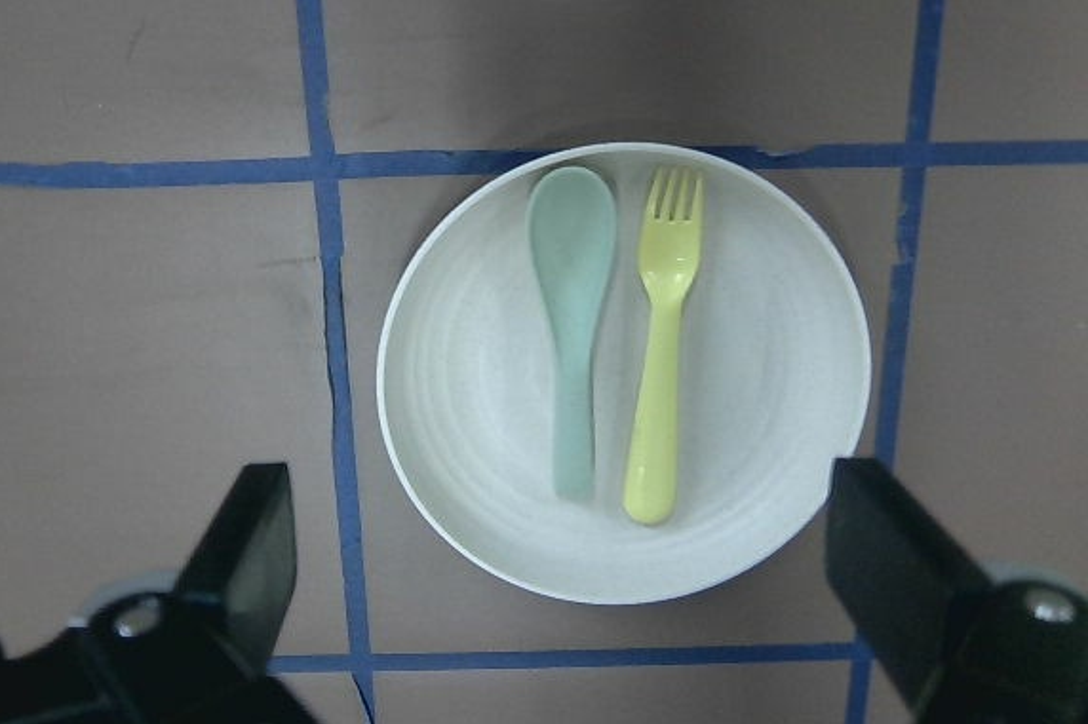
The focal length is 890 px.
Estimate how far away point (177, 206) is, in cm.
36.1
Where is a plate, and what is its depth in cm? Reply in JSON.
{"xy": [773, 365], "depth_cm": 38.6}
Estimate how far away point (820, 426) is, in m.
0.379
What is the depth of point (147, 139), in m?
0.354
